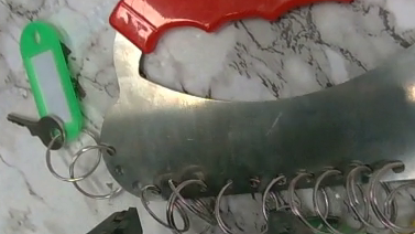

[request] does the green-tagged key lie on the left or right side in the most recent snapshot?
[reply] left
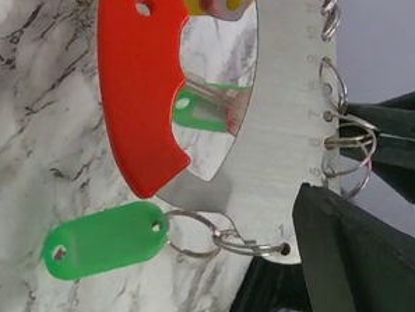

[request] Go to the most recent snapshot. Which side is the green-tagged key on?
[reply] left
